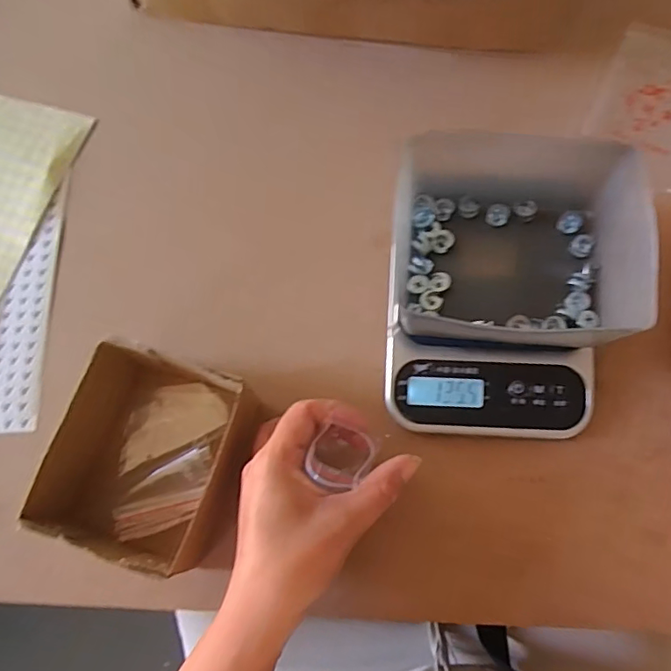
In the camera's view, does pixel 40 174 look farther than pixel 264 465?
Yes

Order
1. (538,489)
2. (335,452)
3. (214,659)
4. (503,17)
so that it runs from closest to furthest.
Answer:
(214,659) → (335,452) → (538,489) → (503,17)

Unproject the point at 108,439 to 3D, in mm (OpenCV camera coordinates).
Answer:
(-159, 75, 379)

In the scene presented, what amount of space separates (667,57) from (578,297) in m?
0.279

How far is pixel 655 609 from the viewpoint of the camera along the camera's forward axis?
0.318 metres

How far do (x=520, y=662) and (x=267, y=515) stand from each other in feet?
0.950

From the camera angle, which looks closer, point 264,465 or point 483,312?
point 264,465

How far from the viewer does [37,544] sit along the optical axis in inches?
14.84

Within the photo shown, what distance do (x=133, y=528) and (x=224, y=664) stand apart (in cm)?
12.9

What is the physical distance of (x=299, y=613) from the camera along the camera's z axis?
27.1cm

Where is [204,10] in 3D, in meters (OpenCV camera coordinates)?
(-0.113, -0.284, 0.498)

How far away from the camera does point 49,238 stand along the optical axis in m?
0.452

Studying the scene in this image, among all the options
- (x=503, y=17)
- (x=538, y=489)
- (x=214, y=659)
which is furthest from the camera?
(x=503, y=17)

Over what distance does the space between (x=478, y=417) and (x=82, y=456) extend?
10.76 inches

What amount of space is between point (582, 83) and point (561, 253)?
19.6 cm

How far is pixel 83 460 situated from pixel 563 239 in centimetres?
37.0

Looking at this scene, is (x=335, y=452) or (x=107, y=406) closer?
(x=335, y=452)

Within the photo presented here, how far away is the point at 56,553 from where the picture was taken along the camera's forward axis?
1.223 feet

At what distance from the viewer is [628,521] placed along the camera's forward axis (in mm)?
339

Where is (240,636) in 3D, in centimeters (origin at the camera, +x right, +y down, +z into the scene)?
(-4.8, 15.6, 26.4)

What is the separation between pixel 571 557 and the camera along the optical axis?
0.345 meters

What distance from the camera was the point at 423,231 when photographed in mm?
381

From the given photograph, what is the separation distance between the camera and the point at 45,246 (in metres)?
0.450
